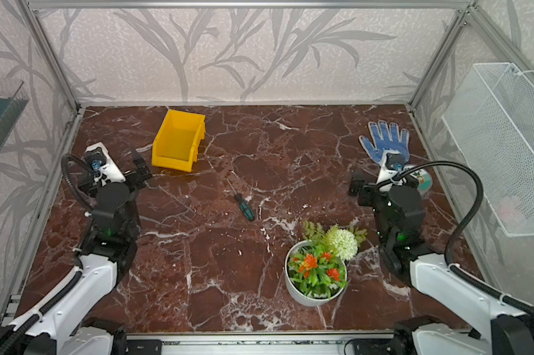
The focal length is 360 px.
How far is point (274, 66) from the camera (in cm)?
116.5
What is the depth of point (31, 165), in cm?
103.1
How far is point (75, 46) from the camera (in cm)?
109.5
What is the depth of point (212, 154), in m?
1.10
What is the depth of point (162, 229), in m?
0.95
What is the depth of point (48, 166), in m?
1.12
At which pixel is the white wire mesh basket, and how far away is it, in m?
(530, 184), 0.784 m
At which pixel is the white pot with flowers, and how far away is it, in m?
(315, 267), 0.689 m
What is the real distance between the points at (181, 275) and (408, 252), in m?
0.51
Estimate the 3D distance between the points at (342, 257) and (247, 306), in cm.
24.9
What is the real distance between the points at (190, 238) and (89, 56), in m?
0.65
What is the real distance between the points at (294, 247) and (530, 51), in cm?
69.7
